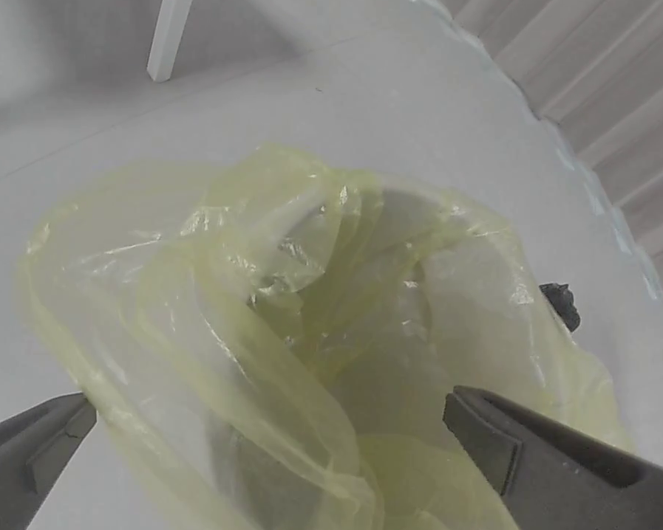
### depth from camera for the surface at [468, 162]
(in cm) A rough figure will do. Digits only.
77

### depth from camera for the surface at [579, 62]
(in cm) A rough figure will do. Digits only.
98

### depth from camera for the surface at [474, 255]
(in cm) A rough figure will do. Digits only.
25

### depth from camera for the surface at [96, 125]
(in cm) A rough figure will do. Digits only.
37

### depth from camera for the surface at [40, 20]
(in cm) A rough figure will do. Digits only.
37

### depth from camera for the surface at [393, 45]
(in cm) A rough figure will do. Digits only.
83

